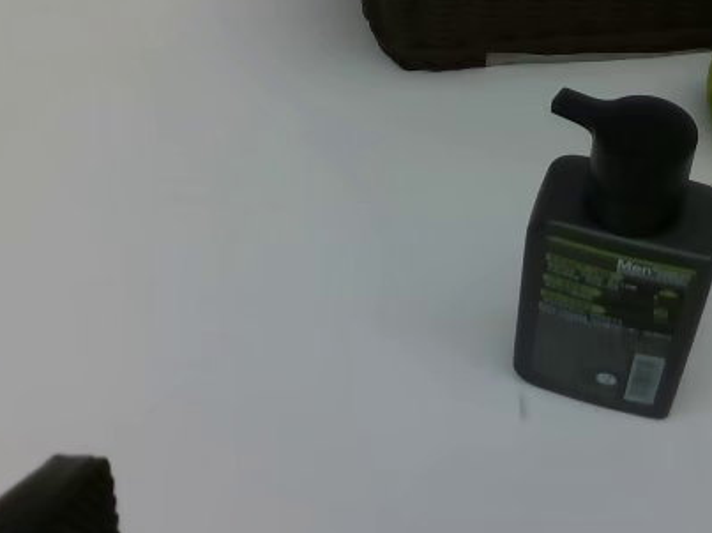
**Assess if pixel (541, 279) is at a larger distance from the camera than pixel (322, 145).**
No

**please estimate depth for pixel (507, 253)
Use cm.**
46.2

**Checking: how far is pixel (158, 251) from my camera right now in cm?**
47.1

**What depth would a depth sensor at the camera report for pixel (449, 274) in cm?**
45.6

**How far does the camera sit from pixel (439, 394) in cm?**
42.1

